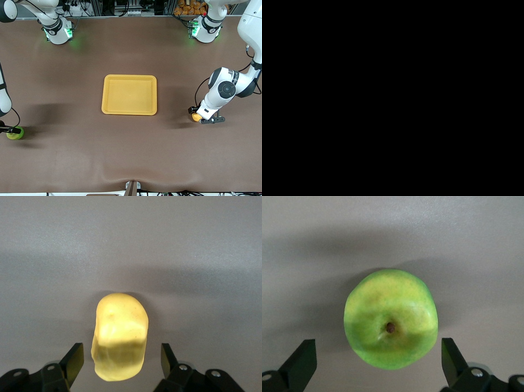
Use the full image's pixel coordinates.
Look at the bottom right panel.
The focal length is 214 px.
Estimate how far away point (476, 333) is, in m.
0.232
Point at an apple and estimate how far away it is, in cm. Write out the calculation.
Location: (390, 319)
Edge pixels: (346, 336), (434, 301)
Apparent span = √((434 - 346)² + (336 - 301)²) = 95 px
True span ≈ 7.6 cm
Depth = focal length × true span / apparent span = 214 × 7.6 / 95 = 17.1 cm
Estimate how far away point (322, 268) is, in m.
0.215
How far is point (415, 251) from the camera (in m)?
0.216
